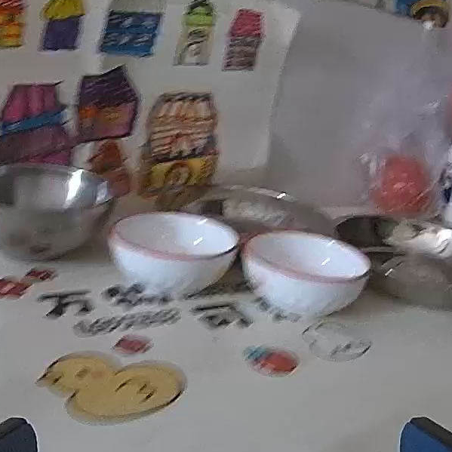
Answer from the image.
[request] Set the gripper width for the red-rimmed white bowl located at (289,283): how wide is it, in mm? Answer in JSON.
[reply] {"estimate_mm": 91}
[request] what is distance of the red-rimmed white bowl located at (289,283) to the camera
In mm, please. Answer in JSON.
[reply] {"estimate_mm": 365}
